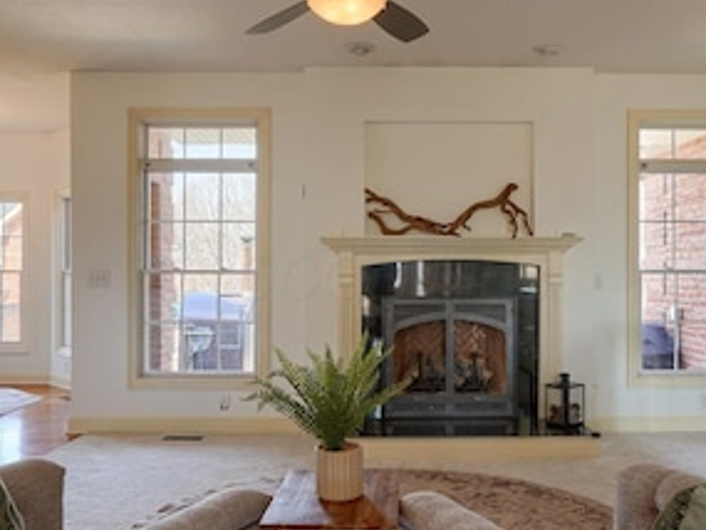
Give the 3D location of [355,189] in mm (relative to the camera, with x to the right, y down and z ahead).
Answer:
(32, -543, 5216)

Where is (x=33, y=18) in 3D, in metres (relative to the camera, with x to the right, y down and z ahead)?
(-1.86, -1.44, 4.35)

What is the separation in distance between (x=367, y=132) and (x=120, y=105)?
1.86 meters

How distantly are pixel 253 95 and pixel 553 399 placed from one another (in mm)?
3130

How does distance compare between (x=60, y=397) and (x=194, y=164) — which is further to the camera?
(x=60, y=397)

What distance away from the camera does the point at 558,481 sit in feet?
13.3

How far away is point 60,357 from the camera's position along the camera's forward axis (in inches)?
297

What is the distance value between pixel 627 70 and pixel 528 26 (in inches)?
52.8

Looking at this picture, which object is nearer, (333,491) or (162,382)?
(333,491)

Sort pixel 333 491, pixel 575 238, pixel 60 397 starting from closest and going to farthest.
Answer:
pixel 333 491 < pixel 575 238 < pixel 60 397

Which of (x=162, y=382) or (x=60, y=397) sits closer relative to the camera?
(x=162, y=382)

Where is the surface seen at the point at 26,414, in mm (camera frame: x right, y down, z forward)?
(-2729, 1266, 6185)

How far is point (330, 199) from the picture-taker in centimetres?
523

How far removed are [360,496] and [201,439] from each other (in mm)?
3722

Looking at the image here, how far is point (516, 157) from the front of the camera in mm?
5247

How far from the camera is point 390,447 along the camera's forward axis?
15.2 feet

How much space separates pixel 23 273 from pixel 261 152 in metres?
3.80

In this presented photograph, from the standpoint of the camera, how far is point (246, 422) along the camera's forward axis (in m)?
5.31

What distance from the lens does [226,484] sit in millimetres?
4112

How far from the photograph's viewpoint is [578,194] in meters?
5.18

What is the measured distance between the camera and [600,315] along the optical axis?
5.24 m

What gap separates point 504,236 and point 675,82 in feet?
5.78

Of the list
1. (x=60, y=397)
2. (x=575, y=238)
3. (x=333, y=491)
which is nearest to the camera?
(x=333, y=491)
